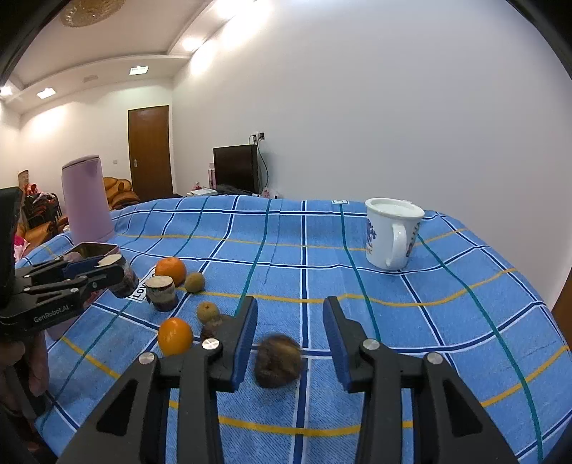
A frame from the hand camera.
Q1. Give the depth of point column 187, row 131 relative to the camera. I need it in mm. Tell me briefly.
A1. Close to 3032mm.

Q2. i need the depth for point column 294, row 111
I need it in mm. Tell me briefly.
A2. It's 1489mm away.

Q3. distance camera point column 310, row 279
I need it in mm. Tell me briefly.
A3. Maybe 300mm.

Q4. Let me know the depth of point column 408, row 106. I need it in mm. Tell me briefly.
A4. The depth is 907mm.

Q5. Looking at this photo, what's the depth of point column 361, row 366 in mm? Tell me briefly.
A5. Somewhere near 69mm.

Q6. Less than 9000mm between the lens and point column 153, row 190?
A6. Yes.

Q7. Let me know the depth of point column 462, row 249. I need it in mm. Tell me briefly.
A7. It's 289mm away.

